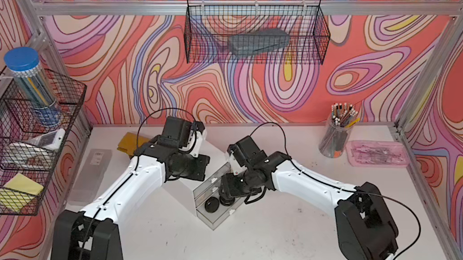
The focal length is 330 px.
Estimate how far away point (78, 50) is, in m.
1.026
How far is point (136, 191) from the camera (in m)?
0.557
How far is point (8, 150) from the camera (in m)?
0.718
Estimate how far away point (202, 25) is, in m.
0.981
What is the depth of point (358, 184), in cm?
59.3
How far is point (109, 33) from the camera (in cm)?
98.8
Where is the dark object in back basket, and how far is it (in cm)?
(268, 37), 89.2 cm
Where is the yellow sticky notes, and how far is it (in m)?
(19, 191), 0.639 m
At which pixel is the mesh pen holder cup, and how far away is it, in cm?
(334, 139), 108.4 cm
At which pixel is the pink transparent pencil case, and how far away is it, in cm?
(360, 153), 113.3 cm
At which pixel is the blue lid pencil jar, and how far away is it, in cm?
(24, 63), 71.1 cm
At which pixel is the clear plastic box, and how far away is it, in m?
(98, 160), 1.090 m
